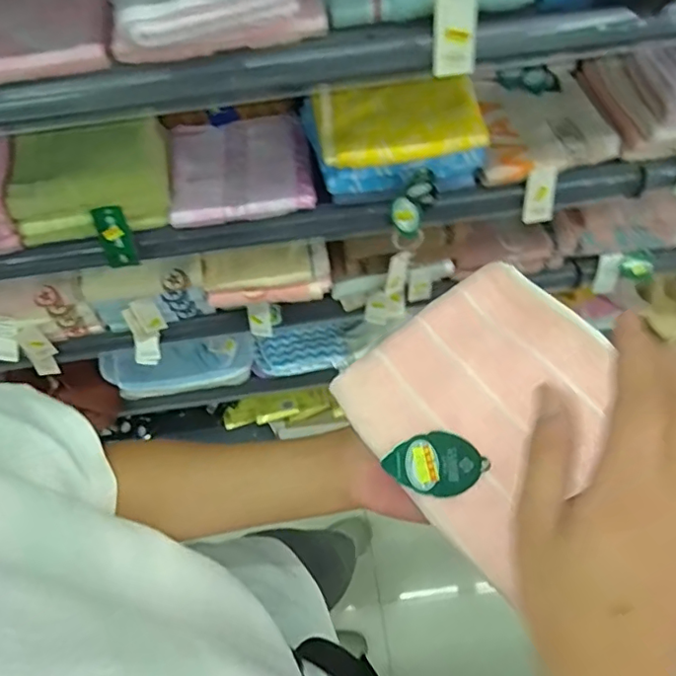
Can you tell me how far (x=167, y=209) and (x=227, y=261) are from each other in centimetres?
13.7

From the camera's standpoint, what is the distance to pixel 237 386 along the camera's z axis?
119.9 cm

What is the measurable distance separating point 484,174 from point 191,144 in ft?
1.313

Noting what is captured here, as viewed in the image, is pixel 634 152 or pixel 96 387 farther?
pixel 96 387

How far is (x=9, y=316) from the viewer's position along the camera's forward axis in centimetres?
82.0

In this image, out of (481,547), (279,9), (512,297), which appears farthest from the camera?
(279,9)

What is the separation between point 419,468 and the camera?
354 millimetres

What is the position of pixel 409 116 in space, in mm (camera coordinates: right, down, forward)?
(81, -257, 623)

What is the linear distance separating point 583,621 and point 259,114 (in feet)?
2.303

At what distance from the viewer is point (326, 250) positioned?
2.730 ft

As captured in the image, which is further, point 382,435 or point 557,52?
point 557,52

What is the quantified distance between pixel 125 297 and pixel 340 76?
1.576 feet

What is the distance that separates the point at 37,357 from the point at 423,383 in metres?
0.777

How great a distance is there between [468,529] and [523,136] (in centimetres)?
55.1

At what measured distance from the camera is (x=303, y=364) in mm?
1184

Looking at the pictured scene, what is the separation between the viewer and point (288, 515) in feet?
1.323

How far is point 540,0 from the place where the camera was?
0.489 m

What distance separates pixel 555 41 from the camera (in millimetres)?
538

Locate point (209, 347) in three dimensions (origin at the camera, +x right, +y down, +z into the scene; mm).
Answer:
(-259, 18, 1089)

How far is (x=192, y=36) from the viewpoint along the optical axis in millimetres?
456

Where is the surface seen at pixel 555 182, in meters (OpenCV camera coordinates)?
(0.282, -0.205, 0.721)

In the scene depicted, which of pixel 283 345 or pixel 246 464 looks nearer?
pixel 246 464

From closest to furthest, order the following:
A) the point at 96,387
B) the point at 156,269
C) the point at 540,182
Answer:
the point at 540,182, the point at 156,269, the point at 96,387
